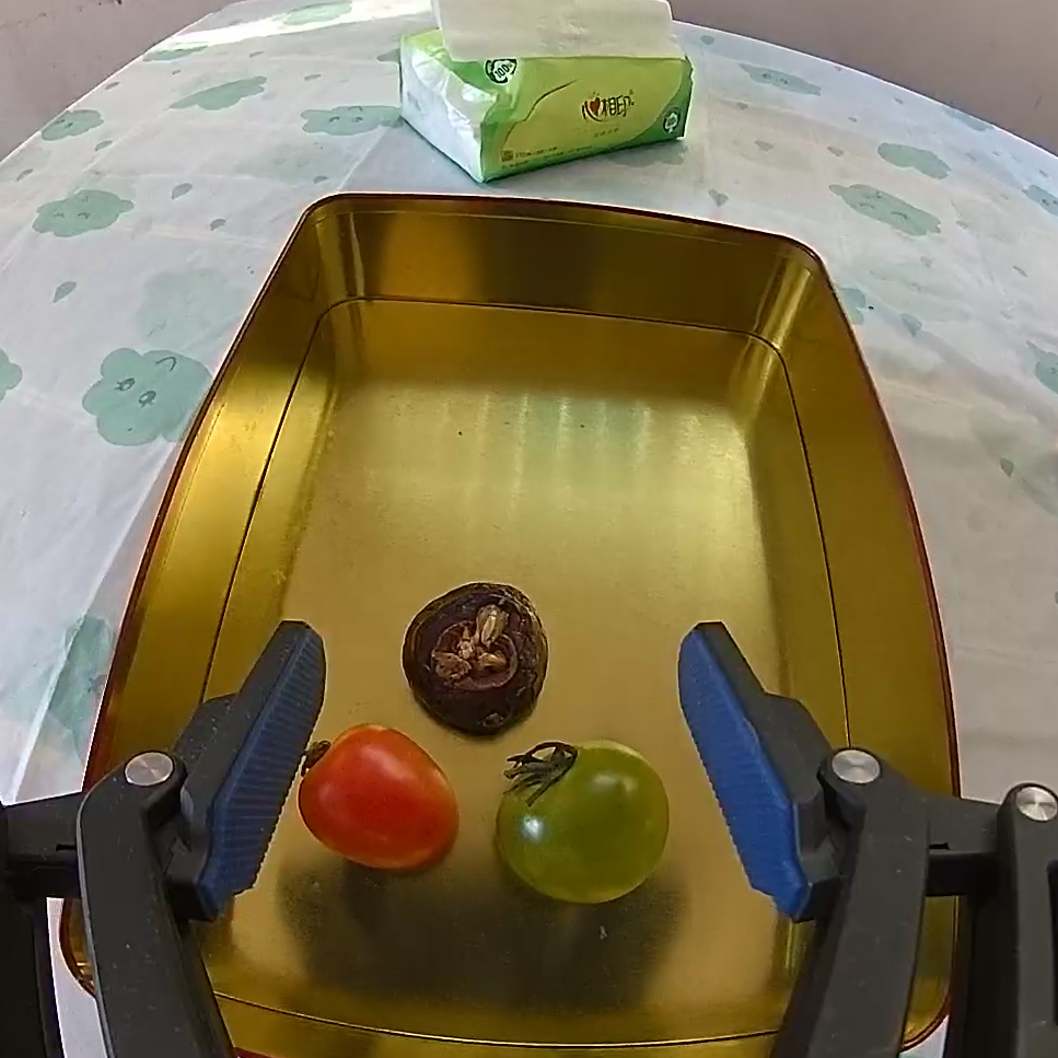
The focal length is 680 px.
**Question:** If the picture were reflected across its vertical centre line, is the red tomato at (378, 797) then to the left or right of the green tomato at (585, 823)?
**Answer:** right

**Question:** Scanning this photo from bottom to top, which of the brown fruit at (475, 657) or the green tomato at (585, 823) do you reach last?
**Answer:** the brown fruit

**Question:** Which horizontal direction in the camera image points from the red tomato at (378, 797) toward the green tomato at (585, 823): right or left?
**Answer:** right

